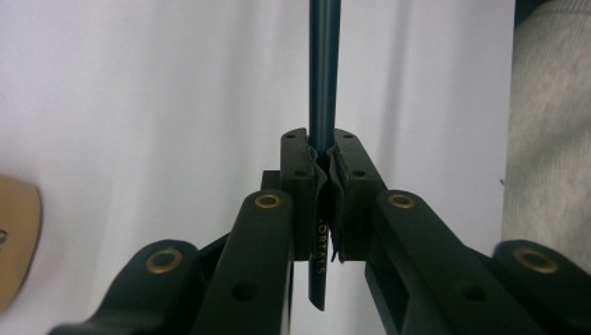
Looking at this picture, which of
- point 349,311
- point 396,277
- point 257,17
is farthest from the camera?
point 257,17

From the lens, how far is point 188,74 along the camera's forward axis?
17.9cm

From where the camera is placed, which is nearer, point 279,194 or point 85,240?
point 279,194

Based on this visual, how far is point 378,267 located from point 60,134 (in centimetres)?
18.8

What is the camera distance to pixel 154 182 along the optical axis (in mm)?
170

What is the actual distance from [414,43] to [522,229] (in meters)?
0.14

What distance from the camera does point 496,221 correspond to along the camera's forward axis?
6.77 inches

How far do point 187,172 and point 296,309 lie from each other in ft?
0.32

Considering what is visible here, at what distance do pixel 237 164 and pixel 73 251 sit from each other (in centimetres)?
10.1

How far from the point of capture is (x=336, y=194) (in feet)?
0.29

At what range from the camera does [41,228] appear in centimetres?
16.5

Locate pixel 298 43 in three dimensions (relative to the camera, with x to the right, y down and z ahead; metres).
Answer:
(0.002, -0.075, 0.183)

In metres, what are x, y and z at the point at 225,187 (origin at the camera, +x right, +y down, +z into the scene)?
(-0.040, 0.011, 0.170)

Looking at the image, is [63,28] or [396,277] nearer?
[396,277]

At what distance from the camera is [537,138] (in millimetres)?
203

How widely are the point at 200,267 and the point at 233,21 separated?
16.5cm

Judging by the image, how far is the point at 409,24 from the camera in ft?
0.61

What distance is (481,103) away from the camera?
0.18 m

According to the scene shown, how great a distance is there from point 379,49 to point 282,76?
2.44 inches

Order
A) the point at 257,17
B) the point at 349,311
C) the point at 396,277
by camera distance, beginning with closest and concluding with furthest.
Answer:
the point at 396,277, the point at 349,311, the point at 257,17

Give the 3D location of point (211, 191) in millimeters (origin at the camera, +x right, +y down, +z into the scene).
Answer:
(-47, 14, 170)

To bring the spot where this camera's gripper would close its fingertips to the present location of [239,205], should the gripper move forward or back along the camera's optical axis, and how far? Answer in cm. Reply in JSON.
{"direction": "forward", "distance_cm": 5.7}

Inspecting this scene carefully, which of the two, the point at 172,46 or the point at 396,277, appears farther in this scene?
the point at 172,46

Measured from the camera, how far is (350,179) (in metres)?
0.08

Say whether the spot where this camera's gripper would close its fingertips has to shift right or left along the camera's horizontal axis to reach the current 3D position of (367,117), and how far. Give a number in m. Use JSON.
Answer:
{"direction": "right", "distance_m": 0.032}

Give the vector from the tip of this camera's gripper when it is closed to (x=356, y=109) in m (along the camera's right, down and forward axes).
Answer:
(0.026, -0.036, 0.067)

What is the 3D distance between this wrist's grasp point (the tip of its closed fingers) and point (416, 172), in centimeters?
8.6
